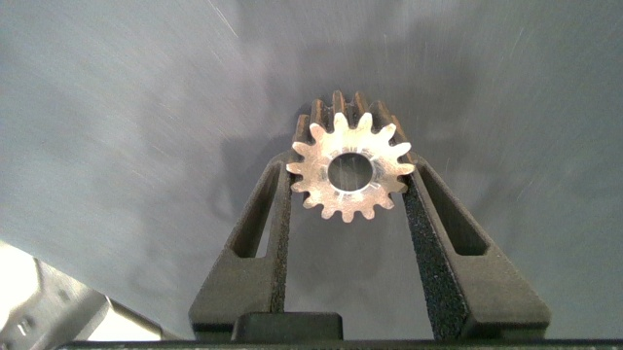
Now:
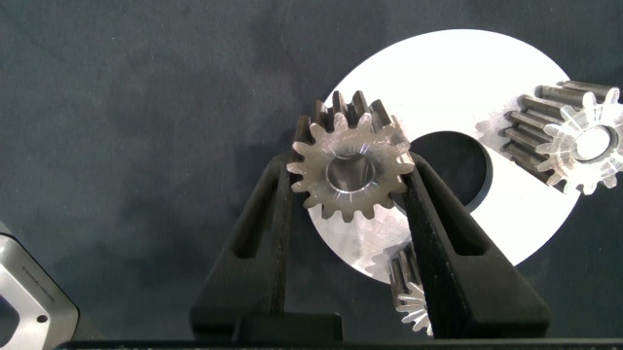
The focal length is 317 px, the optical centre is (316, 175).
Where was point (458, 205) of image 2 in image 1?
on the gripper
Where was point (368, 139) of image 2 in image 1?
moved
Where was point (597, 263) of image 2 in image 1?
out of view
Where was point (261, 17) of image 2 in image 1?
out of view
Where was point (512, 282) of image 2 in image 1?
on the gripper
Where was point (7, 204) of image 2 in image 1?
out of view
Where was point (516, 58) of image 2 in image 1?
out of view
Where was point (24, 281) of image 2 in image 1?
out of view
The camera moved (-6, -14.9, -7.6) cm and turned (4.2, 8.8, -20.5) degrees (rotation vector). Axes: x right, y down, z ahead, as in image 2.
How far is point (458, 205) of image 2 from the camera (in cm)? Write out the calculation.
Same point in image 1: it moves with the camera, so can't triangulate
Depth ≈ 9.1 cm
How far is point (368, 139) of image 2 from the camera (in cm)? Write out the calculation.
Same point in image 1: it moved, so can't triangulate
Depth ≈ 9.8 cm
